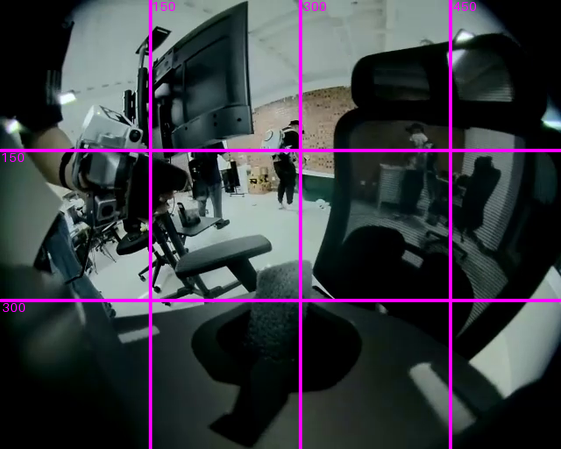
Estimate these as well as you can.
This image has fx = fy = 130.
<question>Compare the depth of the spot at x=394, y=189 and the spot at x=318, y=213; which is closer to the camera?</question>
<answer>The spot at x=394, y=189.</answer>
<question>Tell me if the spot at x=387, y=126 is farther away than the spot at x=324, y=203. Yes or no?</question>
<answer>No.</answer>
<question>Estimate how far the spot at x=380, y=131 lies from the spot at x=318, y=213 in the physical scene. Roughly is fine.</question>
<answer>About 2.1 metres.</answer>
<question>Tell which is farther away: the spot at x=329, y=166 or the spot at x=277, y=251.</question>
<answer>The spot at x=329, y=166.</answer>
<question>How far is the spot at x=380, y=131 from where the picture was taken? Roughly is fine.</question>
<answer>About 0.2 metres.</answer>
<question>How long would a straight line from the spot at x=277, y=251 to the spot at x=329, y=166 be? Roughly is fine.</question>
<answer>About 2.4 metres.</answer>
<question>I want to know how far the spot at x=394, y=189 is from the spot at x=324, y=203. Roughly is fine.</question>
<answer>About 2.5 metres.</answer>
